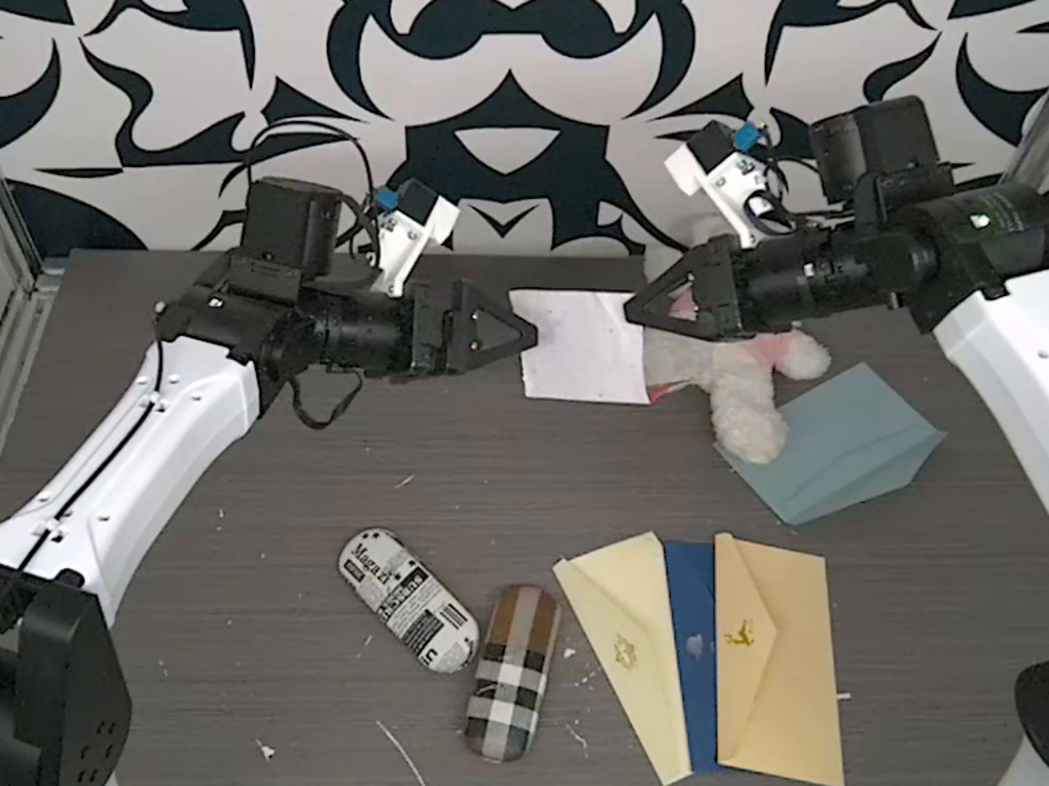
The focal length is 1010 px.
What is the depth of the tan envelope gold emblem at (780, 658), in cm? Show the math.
Edge pixels: (780, 547), (780, 770)
Physical size ≈ 20.6 cm
Size in pixels = 770 - 547 = 223 px
Distance from the camera = focal length × physical size / size in pixels = 1010 × 20.6 / 223 = 93.3 cm
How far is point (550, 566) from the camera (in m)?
0.965
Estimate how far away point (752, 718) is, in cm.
85.0
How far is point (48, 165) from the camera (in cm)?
115.2
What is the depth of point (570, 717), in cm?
88.2
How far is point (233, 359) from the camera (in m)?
0.591
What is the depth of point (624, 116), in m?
1.119
